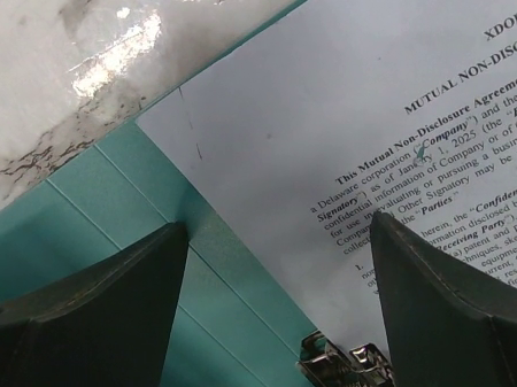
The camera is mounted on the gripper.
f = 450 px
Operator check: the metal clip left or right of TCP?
right
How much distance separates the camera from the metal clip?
181 mm
